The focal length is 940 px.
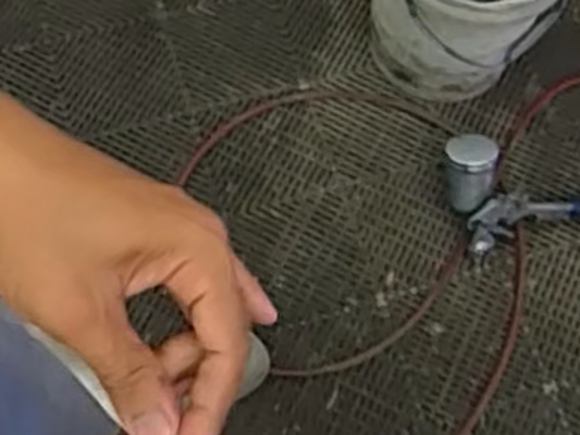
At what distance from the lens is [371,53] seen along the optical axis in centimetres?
162.4

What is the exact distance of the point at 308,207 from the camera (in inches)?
60.88

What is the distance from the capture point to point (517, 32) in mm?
1413

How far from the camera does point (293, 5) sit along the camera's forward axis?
1674 millimetres

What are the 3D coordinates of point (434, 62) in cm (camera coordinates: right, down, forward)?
(22.9, -24.8, 147.6)

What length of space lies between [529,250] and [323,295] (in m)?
0.342

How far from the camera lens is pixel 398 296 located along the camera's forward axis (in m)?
1.487

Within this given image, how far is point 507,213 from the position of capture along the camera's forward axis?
145.0cm

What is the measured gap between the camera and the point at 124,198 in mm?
360

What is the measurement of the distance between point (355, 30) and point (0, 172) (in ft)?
4.441

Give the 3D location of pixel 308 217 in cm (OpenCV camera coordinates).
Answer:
(3.1, -0.2, 154.0)

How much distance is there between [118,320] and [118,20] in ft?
4.530

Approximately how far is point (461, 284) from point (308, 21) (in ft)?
1.772

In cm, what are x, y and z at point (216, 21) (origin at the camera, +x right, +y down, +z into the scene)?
(-13.3, -35.4, 166.7)

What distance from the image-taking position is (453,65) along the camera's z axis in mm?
1468

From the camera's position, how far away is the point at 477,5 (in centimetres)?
133.7

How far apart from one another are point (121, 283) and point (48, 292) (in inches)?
1.19
